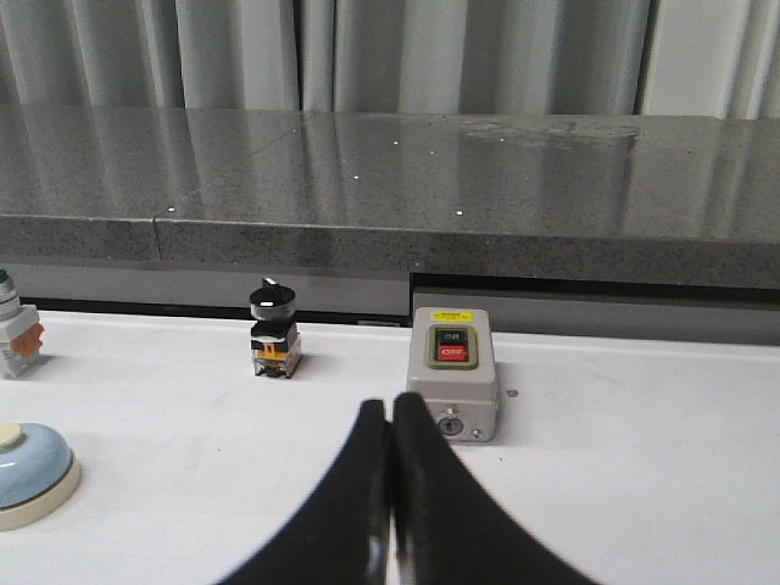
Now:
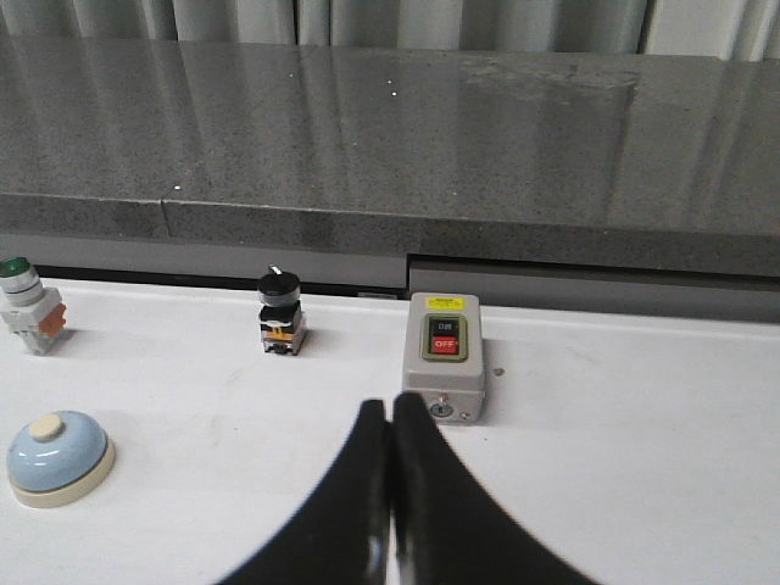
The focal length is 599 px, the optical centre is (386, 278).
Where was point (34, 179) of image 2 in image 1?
[24, 204]
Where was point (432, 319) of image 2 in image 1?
[438, 330]
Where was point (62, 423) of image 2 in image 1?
[22, 434]
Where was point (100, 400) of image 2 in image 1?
[70, 422]
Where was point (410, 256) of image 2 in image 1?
[413, 276]
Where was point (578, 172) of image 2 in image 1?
[585, 197]
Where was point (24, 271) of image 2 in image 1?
[2, 282]
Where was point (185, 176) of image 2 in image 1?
[181, 200]
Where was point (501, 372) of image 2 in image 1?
[515, 393]
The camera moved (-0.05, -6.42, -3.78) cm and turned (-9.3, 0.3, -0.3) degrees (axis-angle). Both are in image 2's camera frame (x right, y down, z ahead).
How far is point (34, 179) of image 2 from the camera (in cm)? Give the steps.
Match in image 1: (24, 204)
Lens distortion: small
With the camera's turn undone = (24, 204) rotated by (9.3, -0.3, 0.3) degrees = (8, 100)
Shift in y = 100 - 179 = -79 px
Pixels from centre = 100 - 278 = -178 px
Depth = (focal length × move down - pixels from centre × move ahead) / shift = (599 × (-6.42) - (-178) × (-3.78)) / (-79) = (-3845.58 - 672.84) / (-79) = -4518.42 / (-79) = 57.2 cm
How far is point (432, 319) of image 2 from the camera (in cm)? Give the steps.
Match in image 1: (438, 330)
Lens distortion: small
With the camera's turn undone = (438, 330) rotated by (9.3, -0.3, 0.3) degrees = (435, 233)
Shift in y = 233 - 319 = -86 px
Pixels from centre = 233 - 278 = -45 px
Depth = (focal length × move down - pixels from centre × move ahead) / shift = (599 × (-6.42) - (-45) × (-3.78)) / (-86) = (-3845.58 - 170.1) / (-86) = -4015.68 / (-86) = 46.7 cm
